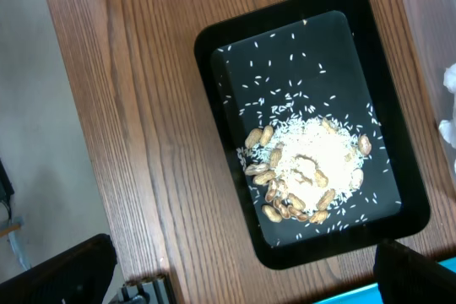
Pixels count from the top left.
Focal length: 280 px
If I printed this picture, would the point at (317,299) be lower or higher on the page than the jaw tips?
Lower

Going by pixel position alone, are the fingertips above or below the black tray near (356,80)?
Below

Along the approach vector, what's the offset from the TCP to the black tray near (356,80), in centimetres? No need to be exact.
25 centimetres

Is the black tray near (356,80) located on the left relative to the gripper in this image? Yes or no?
No

